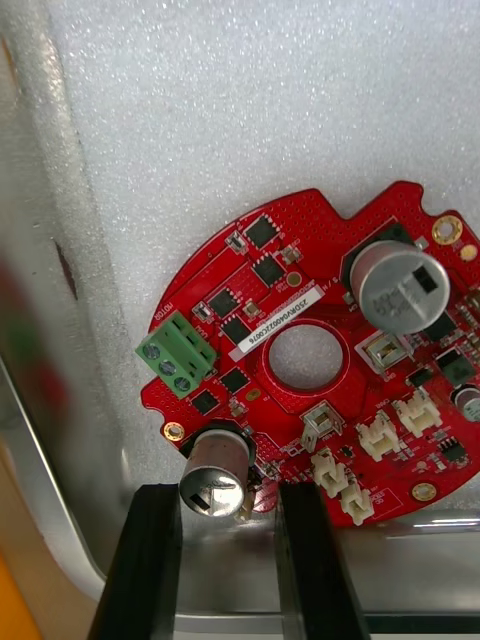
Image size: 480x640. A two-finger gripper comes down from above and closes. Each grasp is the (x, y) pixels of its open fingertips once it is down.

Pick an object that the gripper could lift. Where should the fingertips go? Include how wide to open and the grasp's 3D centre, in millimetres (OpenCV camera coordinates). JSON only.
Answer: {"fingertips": [[139, 385], [228, 307]], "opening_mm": 32, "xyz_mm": [-12, 9, 96]}

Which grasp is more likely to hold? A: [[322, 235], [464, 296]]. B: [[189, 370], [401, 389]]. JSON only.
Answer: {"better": "A", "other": "misses"}

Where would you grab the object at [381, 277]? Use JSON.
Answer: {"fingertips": [[321, 340], [459, 207]]}

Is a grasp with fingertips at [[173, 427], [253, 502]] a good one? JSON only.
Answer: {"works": true}

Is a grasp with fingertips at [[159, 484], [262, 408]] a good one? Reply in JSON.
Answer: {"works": true}

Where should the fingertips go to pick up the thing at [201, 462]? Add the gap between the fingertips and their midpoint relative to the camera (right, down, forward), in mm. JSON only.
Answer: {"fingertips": [[148, 440], [289, 476]], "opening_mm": 38, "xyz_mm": [-3, 39, 104]}

